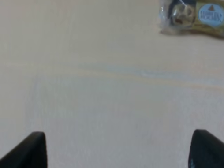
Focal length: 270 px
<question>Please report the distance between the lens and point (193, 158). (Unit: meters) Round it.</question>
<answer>Roughly 0.12 m.</answer>
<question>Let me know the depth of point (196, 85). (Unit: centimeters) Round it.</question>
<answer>Roughly 33 cm.</answer>
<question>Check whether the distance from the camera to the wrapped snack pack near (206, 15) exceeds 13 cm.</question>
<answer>Yep.</answer>
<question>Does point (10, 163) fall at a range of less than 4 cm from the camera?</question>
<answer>Nope.</answer>
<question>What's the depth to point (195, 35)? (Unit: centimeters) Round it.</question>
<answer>Roughly 35 cm.</answer>
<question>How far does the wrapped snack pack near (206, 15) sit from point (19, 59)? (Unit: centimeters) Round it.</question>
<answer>Roughly 23 cm.</answer>
